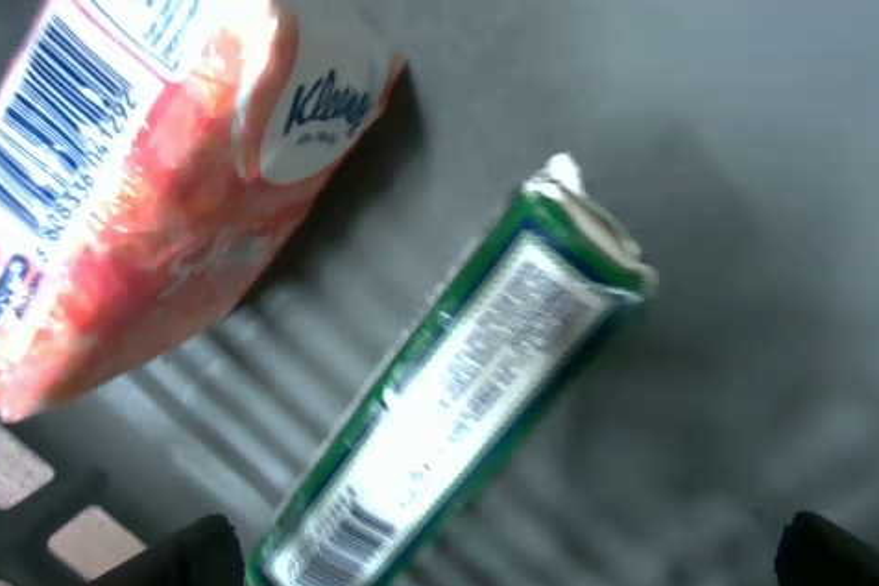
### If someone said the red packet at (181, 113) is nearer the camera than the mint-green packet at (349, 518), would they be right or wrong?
Right

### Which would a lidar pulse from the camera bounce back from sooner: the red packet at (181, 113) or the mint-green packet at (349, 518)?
The red packet

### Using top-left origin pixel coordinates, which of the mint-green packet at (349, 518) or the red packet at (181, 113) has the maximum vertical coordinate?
The mint-green packet

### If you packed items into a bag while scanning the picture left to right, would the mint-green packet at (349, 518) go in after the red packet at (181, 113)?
Yes

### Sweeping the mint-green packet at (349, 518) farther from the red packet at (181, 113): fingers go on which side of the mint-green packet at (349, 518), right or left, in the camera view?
Left

